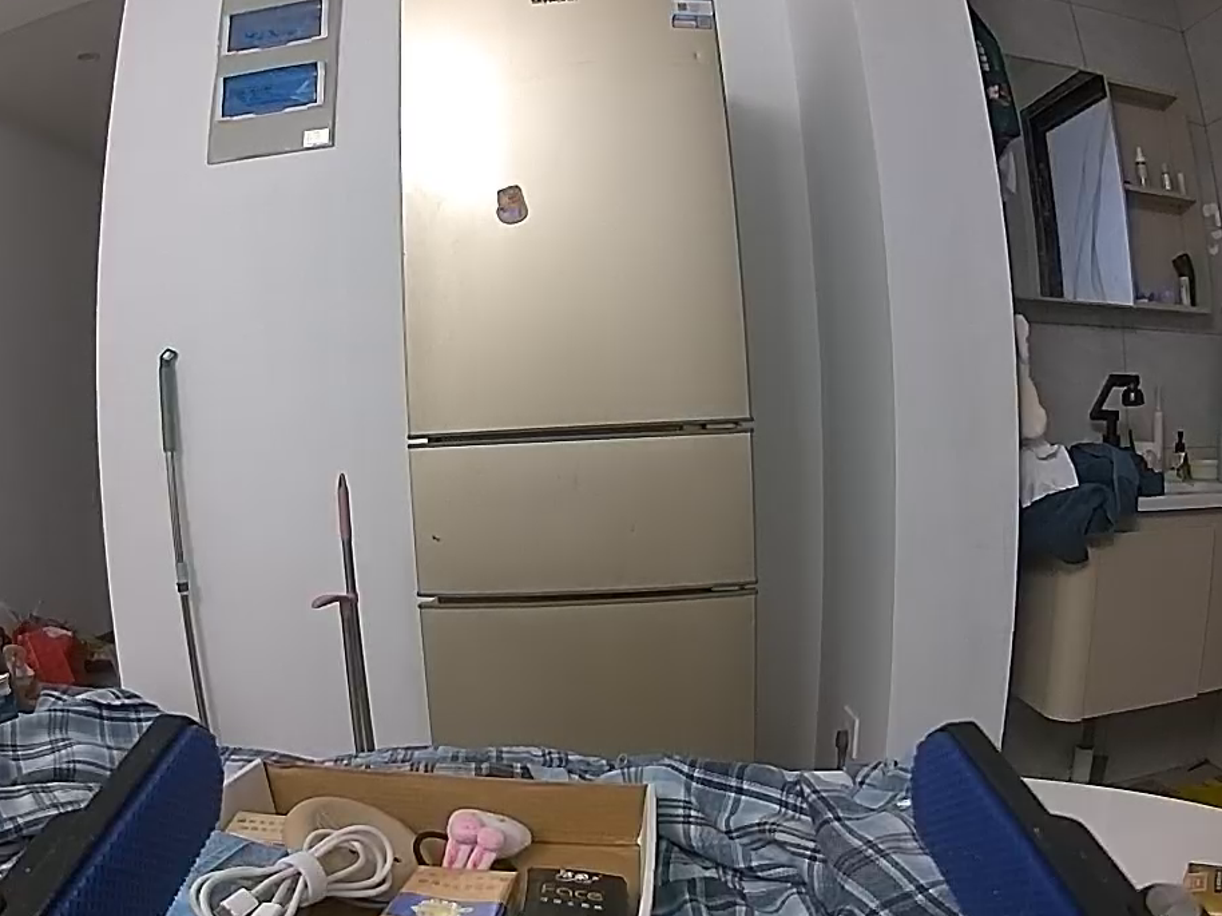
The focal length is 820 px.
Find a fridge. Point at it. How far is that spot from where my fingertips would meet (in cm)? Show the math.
Where the fingertips would meet: at (568, 712), depth ≈ 12.9 cm
Fridge: at (580, 466), depth ≈ 124.4 cm
Ahead = object depth - fingertip depth = 124.4 - 12.9 = 111.5 cm
Right of the fingertips ≈ 2.8 cm
Down from the fingertips ≈ -6.7 cm
Total distance = √(ahead² + right² + down²) = √(111.5² + 2.8² + (-6.7)²) = 111.7 cm
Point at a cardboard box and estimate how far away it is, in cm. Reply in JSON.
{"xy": [603, 828], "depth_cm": 43.5}
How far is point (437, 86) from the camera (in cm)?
121.5
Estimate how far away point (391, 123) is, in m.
1.73
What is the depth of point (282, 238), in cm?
176.1
